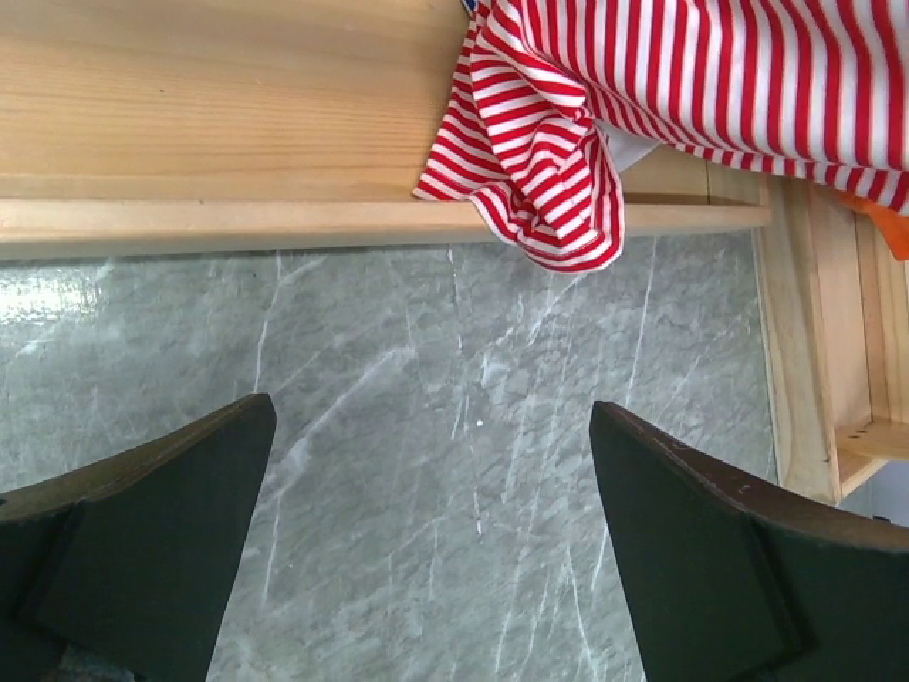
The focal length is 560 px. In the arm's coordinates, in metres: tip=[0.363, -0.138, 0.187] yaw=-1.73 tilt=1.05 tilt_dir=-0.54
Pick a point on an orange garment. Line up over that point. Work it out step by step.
Orange garment: pixel (898, 237)
Going straight down, the gripper lands at: (264, 391)
Gap right in the picture: about 0.416 m
Gap up in the picture: about 0.115 m
Picture right, in the arm's axes = (cos(yaw), sin(yaw)) = (cos(-1.73), sin(-1.73)) = (-0.159, -0.987)
Picture up, in the arm's axes = (-sin(yaw), cos(yaw)) = (0.987, -0.159)
Move = gap right * picture right + gap up * picture up = 0.416 * (-0.159, -0.987) + 0.115 * (0.987, -0.159) = (0.047, -0.429) m
New position = tip + move = (0.363, -0.138) + (0.047, -0.429) = (0.410, -0.567) m
Length of the move = sqrt(0.047^2 + (-0.429)^2) = 0.432 m
Lined up before moving (within 0.02 m)? 0.432 >= 0.02, so no
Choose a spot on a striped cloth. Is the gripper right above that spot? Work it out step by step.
Striped cloth: pixel (771, 85)
Going straight down, the gripper lands at: (264, 391)
Gap right in the picture: about 0.151 m
Gap up in the picture: about 0.130 m
Picture right, in the arm's axes = (cos(yaw), sin(yaw)) = (cos(-1.73), sin(-1.73)) = (-0.159, -0.987)
Picture up, in the arm's axes = (-sin(yaw), cos(yaw)) = (0.987, -0.159)
Move = gap right * picture right + gap up * picture up = 0.151 * (-0.159, -0.987) + 0.130 * (0.987, -0.159) = (0.104, -0.170) m
New position = tip + move = (0.363, -0.138) + (0.104, -0.170) = (0.467, -0.308) m
Length of the move = sqrt(0.104^2 + (-0.170)^2) = 0.199 m
Lined up (within 0.02 m)? 0.199 >= 0.02, so no
